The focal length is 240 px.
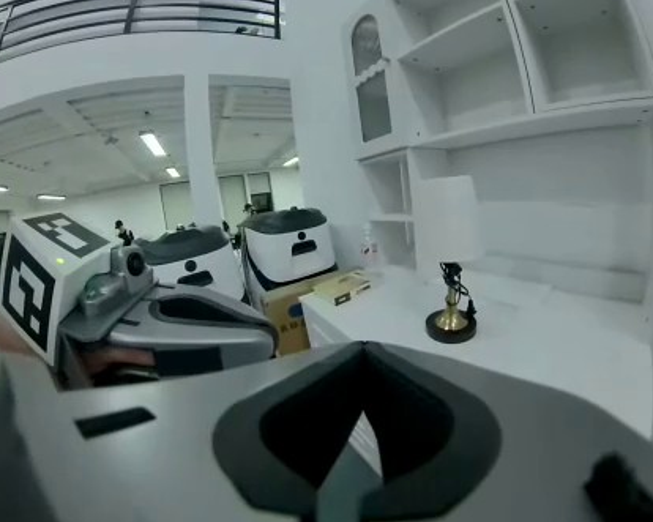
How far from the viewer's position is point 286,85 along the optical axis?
2.174 metres

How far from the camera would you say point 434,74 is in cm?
71.2

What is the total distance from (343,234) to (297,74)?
157.8 centimetres

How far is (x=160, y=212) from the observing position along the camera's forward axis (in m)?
4.176

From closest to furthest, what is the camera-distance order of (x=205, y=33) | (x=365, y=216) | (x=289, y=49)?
(x=365, y=216) < (x=205, y=33) < (x=289, y=49)

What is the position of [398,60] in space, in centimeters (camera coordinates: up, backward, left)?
(69.2, -62.6, -23.0)

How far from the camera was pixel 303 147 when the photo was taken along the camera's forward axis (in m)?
1.992

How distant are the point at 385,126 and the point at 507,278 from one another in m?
0.722

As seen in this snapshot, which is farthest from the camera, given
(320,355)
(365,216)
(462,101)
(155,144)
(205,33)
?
(155,144)

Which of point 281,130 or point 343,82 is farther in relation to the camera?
point 281,130

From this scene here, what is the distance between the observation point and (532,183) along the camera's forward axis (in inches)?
22.81

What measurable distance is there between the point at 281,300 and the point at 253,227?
524 millimetres

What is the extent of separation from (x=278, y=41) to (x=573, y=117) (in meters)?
2.774

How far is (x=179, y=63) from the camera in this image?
5.083 ft

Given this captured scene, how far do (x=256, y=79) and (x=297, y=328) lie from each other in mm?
2337

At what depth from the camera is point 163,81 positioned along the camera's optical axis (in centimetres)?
162.2

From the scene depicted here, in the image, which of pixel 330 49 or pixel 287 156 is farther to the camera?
pixel 287 156

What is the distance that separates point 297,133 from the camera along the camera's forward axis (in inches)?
80.75

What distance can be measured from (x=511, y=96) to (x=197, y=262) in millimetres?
1442

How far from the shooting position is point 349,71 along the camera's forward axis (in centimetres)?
84.1

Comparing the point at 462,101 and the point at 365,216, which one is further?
the point at 365,216

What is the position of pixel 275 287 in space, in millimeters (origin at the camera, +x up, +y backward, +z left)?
(-165, -1466, 312)

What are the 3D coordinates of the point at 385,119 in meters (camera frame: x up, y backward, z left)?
(0.520, -0.759, -0.208)
